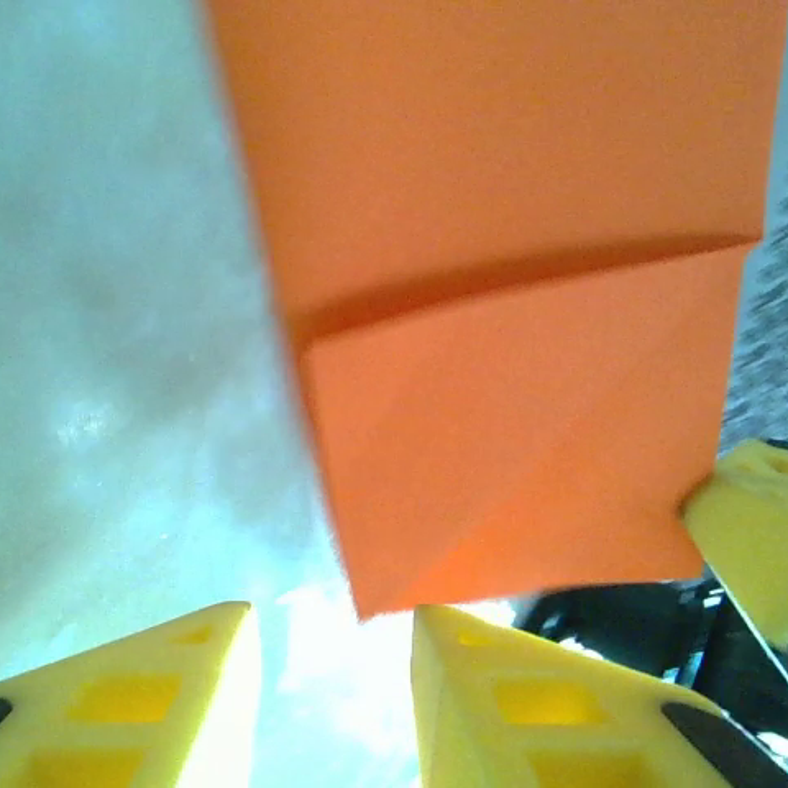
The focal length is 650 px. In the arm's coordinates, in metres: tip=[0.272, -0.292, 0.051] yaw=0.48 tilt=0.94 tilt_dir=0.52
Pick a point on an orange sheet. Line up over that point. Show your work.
Orange sheet: at (509, 192)
Spot straight below the gripper: (156, 537)
Error right in the image ≈ 0.063 m
Error up in the image ≈ 0.055 m
Image right, in the arm's axes = (cos(yaw), sin(yaw)) = (cos(0.48), sin(0.48)) = (0.887, 0.462)
Image up, in the arm's axes = (-sin(yaw), cos(yaw)) = (-0.462, 0.887)
Move = error right × image right + error up × image up = 0.063 × (0.887, 0.462) + 0.055 × (-0.462, 0.887) = (0.030, 0.078) m
Goal = tip + move = (0.272, -0.292) + (0.030, 0.078) = (0.302, -0.214) m
Distance to move = √(0.030² + 0.078²) = 0.084 m
Lined up to begin with (within 0.02 m)? 0.084 ≥ 0.02, so no
